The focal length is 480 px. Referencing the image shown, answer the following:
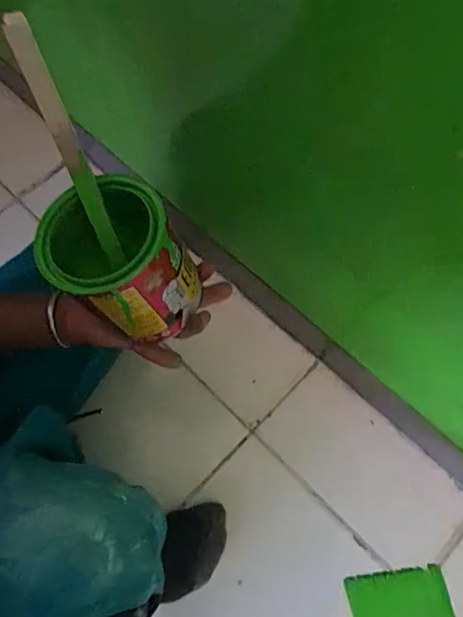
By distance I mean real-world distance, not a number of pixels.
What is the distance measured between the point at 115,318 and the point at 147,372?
604mm

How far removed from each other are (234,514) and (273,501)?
0.198 ft

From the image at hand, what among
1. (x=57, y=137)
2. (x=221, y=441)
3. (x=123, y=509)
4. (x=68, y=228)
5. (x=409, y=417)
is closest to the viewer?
(x=123, y=509)

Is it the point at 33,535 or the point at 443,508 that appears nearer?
the point at 33,535

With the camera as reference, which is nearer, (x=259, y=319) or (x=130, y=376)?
(x=259, y=319)

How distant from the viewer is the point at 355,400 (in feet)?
2.43

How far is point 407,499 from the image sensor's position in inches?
26.51

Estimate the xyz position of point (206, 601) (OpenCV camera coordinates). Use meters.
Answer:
(-0.033, 0.398, 0.650)

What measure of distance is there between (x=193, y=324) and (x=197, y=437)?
58.0 centimetres

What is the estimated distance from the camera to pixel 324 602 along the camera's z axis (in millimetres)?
629

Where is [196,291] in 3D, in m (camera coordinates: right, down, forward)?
(-0.034, -0.016, 0.460)

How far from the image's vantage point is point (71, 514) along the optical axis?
253mm

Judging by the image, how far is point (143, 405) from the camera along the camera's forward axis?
3.279 ft

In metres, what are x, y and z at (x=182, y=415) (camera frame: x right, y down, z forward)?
(-0.102, 0.223, 0.991)

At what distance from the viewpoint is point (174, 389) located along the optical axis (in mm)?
997

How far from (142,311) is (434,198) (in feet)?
1.73

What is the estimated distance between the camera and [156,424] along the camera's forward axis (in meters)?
0.99

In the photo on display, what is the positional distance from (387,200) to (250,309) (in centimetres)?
27.7

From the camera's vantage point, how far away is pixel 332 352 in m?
0.77

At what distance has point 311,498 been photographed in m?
0.69

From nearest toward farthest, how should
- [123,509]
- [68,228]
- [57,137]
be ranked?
1. [123,509]
2. [57,137]
3. [68,228]

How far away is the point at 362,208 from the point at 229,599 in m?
0.61
